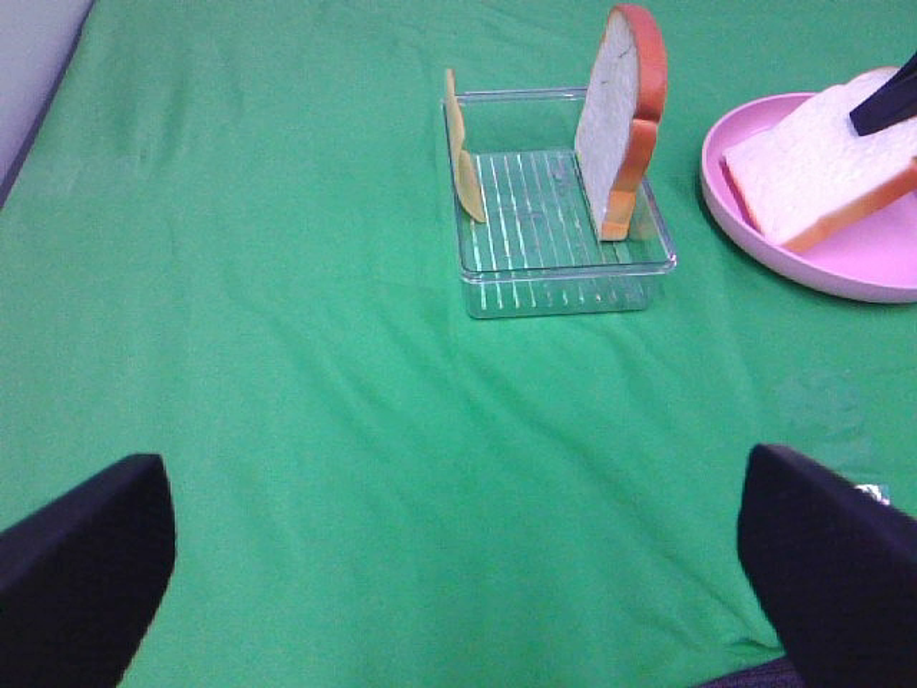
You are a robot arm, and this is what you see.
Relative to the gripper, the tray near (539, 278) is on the right.
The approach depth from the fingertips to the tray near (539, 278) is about thirty-one centimetres.
